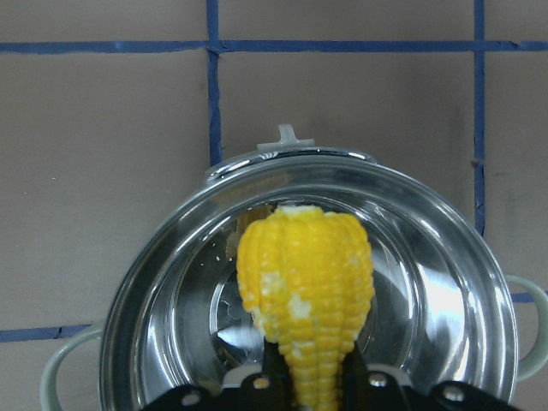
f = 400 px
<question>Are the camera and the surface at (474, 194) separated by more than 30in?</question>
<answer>nope</answer>
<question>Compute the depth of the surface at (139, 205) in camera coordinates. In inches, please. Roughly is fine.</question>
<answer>Depth: 13in.</answer>
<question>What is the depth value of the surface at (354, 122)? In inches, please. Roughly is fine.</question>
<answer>Depth: 14in.</answer>
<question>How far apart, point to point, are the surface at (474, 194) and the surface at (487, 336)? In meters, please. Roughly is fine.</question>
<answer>~0.16m</answer>
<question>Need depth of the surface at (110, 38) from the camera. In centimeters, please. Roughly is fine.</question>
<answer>Roughly 33cm.</answer>
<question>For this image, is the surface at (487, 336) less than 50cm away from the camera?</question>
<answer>yep</answer>
